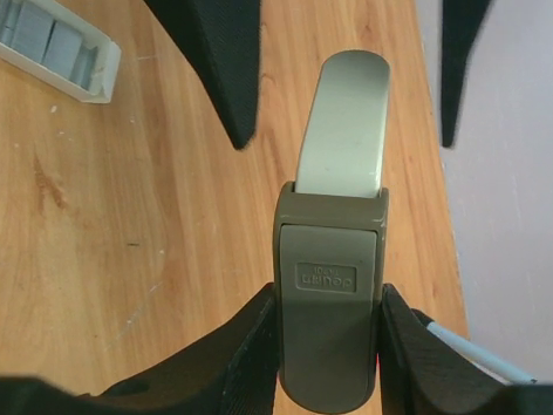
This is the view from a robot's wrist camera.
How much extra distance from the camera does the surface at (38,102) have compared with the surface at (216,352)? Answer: 142 millimeters.
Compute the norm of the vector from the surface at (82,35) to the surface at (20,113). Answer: 47 millimeters.
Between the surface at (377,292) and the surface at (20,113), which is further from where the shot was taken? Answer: The surface at (20,113).
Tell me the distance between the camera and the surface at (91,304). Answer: 237 millimeters.
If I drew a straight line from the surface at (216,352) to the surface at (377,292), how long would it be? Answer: 47 millimeters.
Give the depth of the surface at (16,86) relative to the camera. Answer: 230 millimeters.
